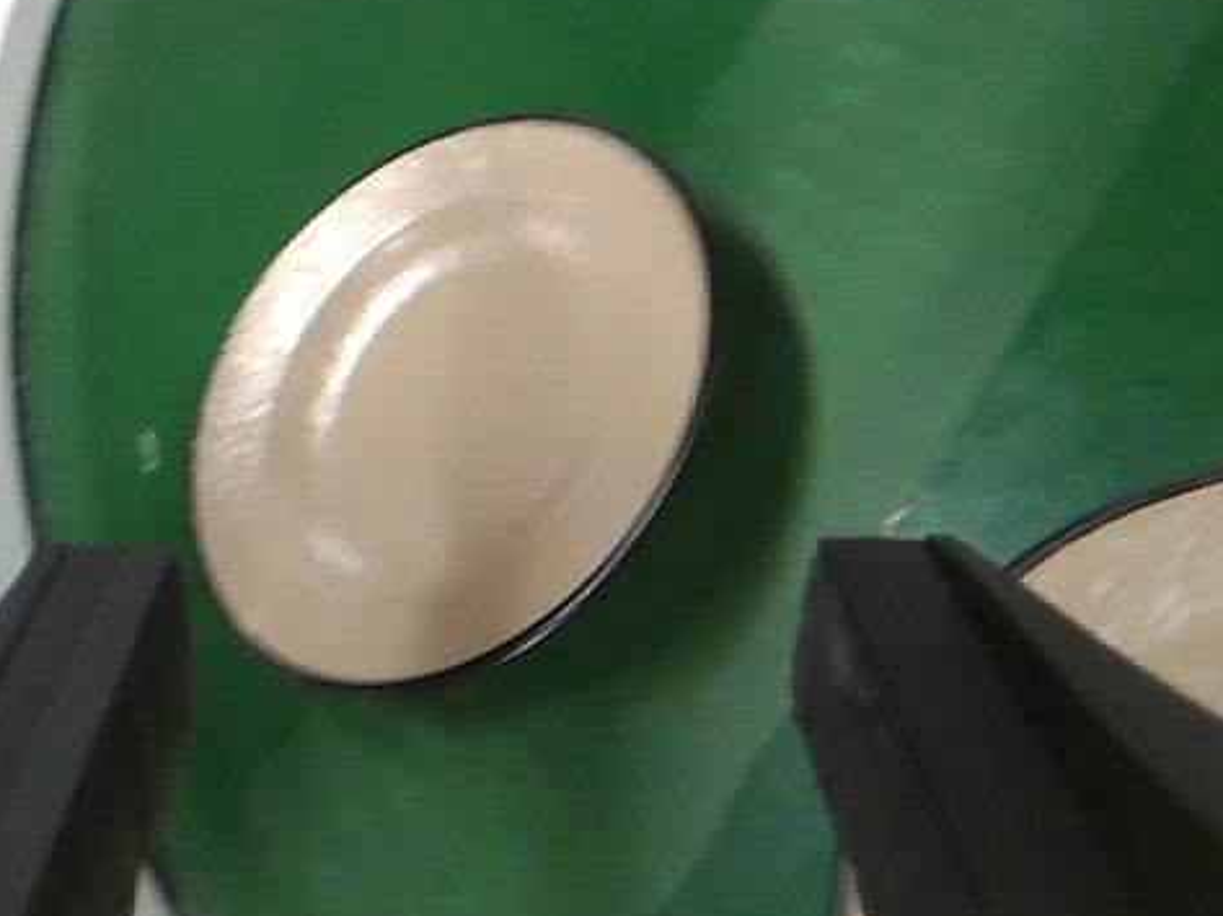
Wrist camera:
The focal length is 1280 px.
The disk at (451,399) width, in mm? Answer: around 212 millimetres
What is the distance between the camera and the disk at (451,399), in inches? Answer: around 18.1 inches
